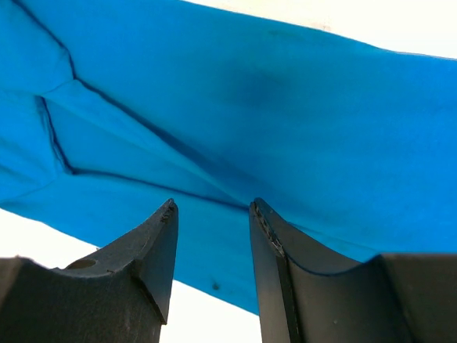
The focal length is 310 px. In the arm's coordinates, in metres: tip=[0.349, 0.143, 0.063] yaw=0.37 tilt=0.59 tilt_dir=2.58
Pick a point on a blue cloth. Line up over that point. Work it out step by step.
Blue cloth: pixel (115, 100)
Spot straight below the gripper: (252, 154)
Offset right in the picture ≈ -0.108 m
Offset up in the picture ≈ 0.031 m
Picture right, in the arm's axes = (cos(yaw), sin(yaw)) = (cos(0.37), sin(0.37)) = (0.932, 0.362)
Picture up, in the arm's axes = (-sin(yaw), cos(yaw)) = (-0.362, 0.932)
Move = offset right · picture right + offset up · picture up = -0.108 · (0.932, 0.362) + 0.031 · (-0.362, 0.932) = (-0.112, -0.010) m
New position = tip + move = (0.349, 0.143) + (-0.112, -0.010) = (0.237, 0.133) m
Length of the move = √((-0.112)² + (-0.010)²) = 0.112 m
Lined up to begin with (within 0.02 m)? 0.112 ≥ 0.02, so no
